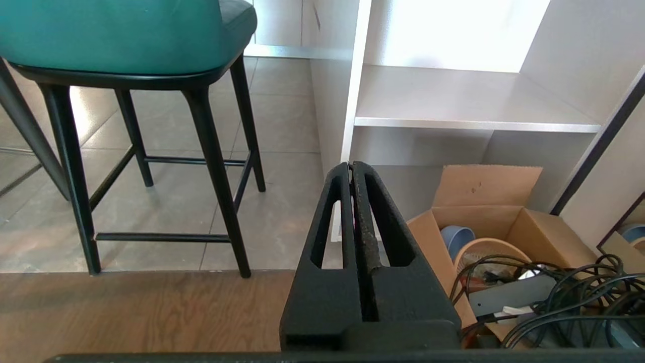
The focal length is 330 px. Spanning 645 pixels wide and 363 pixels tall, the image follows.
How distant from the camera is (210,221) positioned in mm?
1018

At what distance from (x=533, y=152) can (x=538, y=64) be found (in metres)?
0.232

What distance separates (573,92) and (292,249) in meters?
0.810

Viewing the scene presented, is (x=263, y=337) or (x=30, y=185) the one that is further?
(x=30, y=185)

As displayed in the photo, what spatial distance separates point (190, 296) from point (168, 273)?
0.336ft

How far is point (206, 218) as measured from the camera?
1.025m

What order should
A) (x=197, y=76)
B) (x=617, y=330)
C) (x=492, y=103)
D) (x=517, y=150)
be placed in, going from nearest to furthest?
(x=617, y=330), (x=197, y=76), (x=492, y=103), (x=517, y=150)

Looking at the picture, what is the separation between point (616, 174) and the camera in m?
0.668

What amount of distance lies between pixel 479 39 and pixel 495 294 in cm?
65.4

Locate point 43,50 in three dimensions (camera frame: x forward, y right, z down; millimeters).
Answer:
(484, -425, -202)

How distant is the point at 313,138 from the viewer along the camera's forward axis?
57.34 inches

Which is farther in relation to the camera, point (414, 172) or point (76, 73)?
point (414, 172)

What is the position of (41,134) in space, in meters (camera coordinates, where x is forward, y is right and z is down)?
(0.903, -0.800, -0.137)

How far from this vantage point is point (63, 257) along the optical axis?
2.864 ft

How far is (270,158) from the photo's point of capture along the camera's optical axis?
1.316m

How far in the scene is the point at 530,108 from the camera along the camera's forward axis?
2.345 feet

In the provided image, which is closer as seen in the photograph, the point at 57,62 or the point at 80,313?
the point at 57,62

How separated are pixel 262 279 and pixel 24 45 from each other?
0.665 m

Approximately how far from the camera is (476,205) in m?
0.771

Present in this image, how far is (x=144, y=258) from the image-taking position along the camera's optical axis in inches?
34.99

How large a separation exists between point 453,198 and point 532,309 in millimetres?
275

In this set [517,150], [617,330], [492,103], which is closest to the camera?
[617,330]

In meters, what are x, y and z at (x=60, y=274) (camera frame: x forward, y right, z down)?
(0.832, -0.687, 0.238)
